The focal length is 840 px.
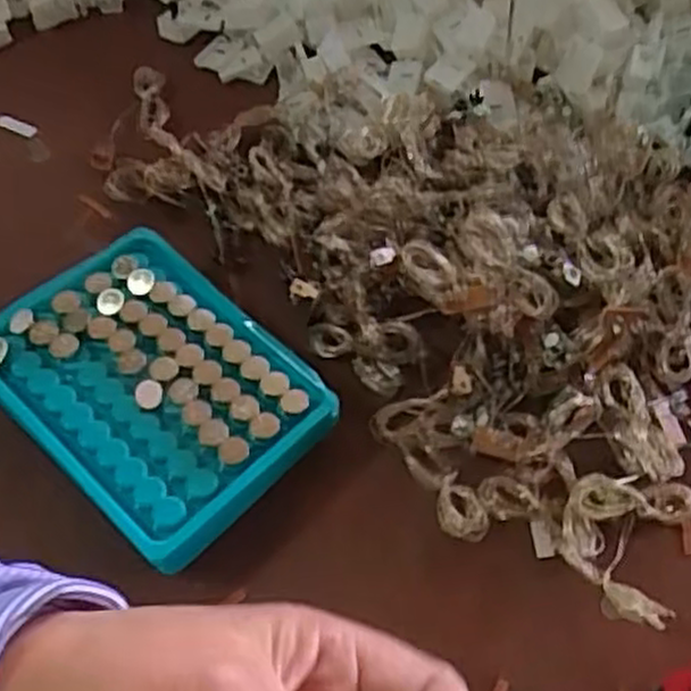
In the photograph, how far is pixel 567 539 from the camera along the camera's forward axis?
0.334 m

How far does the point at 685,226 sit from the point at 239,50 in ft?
0.927

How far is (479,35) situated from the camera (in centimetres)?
47.9

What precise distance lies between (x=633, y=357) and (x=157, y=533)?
22.3 cm

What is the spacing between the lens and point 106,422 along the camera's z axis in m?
0.350

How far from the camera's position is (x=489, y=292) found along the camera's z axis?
0.353 m

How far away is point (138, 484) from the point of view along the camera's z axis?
1.105 feet

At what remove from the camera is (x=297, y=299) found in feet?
1.313

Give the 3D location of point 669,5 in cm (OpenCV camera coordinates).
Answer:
(20.3, -21.2, 49.6)

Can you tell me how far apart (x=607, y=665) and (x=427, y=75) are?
0.325 meters

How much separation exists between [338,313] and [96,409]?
11.4 cm

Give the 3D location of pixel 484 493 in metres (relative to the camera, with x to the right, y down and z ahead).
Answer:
(0.060, 0.062, 0.356)

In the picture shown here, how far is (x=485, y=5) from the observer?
493mm

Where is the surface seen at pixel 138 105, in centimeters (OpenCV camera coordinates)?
(-11.7, -13.9, 48.7)

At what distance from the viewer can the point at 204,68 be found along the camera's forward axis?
508mm

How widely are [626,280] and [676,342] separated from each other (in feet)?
0.126

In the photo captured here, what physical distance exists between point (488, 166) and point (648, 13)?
0.604 feet

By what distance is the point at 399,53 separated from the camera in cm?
48.6
